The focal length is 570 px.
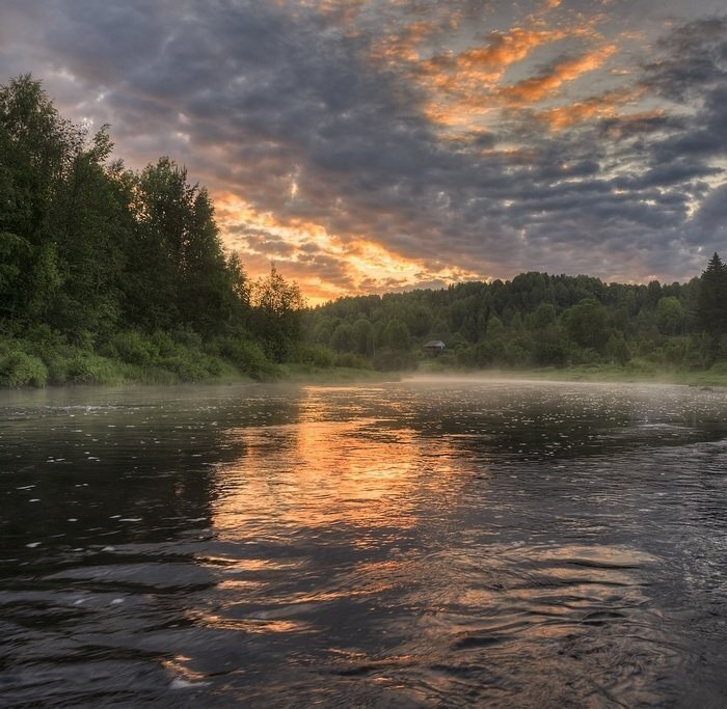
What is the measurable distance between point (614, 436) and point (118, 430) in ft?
55.2

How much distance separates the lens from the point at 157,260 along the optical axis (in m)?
68.0

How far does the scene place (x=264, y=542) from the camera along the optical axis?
23.1 ft

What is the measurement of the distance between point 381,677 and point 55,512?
6555 mm

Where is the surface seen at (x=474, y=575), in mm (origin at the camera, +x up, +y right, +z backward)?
(-2245, 1123, -5809)

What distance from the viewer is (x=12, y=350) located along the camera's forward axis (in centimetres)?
3769

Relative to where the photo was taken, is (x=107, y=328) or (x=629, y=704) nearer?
(x=629, y=704)

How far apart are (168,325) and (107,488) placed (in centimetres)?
6159

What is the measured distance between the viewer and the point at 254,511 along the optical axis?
28.2ft

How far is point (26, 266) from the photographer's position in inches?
1699

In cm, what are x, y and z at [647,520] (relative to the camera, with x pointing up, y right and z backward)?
(-236, 403, -812)

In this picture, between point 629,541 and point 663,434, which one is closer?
point 629,541

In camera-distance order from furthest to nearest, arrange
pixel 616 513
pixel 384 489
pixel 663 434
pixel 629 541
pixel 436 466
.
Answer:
pixel 663 434 → pixel 436 466 → pixel 384 489 → pixel 616 513 → pixel 629 541

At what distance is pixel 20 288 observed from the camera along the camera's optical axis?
42656 millimetres

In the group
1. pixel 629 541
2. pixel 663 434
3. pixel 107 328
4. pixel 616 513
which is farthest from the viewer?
pixel 107 328

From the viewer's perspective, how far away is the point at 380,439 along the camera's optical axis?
57.9 ft

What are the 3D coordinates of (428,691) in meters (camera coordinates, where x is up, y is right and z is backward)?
(-2.19, 0.42, -3.72)

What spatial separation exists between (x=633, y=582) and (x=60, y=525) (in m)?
7.09

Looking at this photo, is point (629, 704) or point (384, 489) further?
point (384, 489)

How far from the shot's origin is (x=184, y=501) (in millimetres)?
9242

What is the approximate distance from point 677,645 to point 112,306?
5777cm

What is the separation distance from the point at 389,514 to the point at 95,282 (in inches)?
2110

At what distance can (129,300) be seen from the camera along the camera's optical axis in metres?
66.1
